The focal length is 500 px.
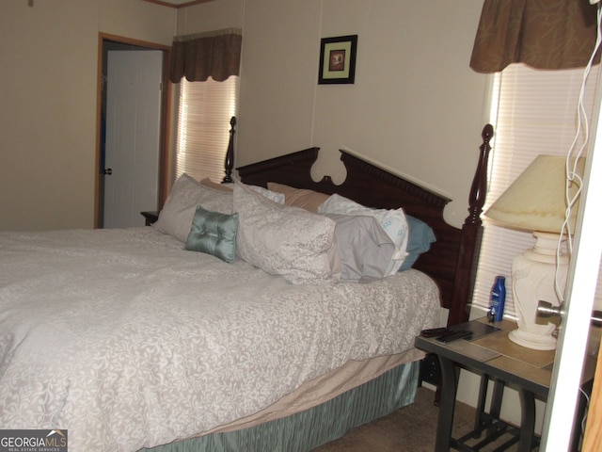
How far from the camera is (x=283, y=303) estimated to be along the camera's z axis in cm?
193

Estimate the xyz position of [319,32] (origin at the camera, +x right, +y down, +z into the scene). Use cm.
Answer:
(12, -123, 319)

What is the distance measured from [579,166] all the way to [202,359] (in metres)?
1.43

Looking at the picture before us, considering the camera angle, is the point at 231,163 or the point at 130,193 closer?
the point at 231,163

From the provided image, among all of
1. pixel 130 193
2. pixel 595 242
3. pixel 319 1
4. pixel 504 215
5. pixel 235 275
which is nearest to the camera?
pixel 595 242

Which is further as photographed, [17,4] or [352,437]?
[17,4]

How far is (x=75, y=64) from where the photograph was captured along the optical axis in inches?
153

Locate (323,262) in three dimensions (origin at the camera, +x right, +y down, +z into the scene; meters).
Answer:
(0.10, 0.16, 2.18)

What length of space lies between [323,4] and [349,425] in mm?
2454

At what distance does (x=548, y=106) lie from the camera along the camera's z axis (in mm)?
2238

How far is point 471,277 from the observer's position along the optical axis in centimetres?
247

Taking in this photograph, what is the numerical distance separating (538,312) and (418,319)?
4.07 ft

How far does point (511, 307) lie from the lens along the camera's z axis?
242 cm

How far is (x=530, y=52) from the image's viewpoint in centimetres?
222

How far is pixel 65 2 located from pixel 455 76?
9.76 ft

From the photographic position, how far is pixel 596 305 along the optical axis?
80.5 inches

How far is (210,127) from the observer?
4113 millimetres

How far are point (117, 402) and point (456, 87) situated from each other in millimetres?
2103

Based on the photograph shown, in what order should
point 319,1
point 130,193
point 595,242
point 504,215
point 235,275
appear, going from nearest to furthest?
point 595,242, point 504,215, point 235,275, point 319,1, point 130,193

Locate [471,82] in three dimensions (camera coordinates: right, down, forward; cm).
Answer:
(85, -71, 249)

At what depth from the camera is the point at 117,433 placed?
4.61 ft

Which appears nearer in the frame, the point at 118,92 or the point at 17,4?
the point at 17,4

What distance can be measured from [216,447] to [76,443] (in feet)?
1.99
